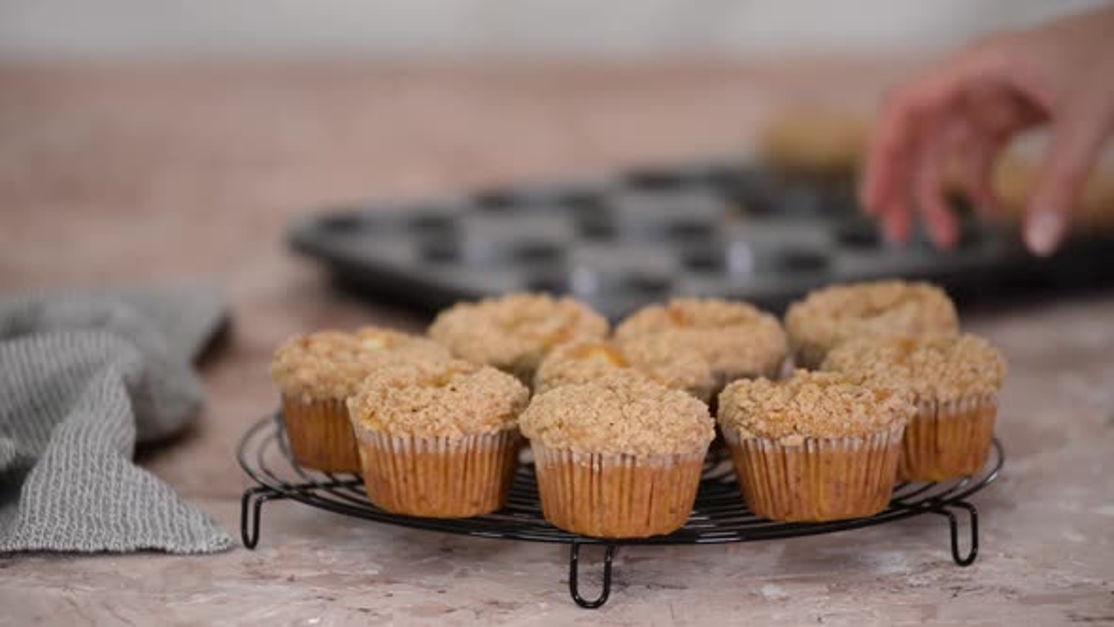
### Is the muffin near (814,444) small enough across to fit a 4 cm opening? Answer yes or no.
No

### Find the depth of the baked good near (618,456). Give it in cm. Use a full sentence.
The camera is separated from the baked good near (618,456) by 81.2 cm.

### How wide does the baked good near (618,456) measure (cm)? Use a full sentence.
The real width of the baked good near (618,456) is roughly 6.2 cm.

### What's the end-to-end length of the black wire cooling rack near (537,529) (cm)? Use a full sentence.
Along its longest axis, the black wire cooling rack near (537,529) measures 28.1 cm.

### Need depth of the paper muffin liner near (816,474) from the camera. Give it in cm. Use a full sentence.
The paper muffin liner near (816,474) sits 82.8 cm from the camera.

### I'd like the real length of the golden brown crust near (618,418), please. Give it in cm. Use a full sentence.
Judging from the image, the golden brown crust near (618,418) is about 6.9 cm long.

### From the camera, how far is the golden brown crust near (618,418) (cm)? Use a full sentence.
The golden brown crust near (618,418) has a depth from the camera of 81.9 cm.

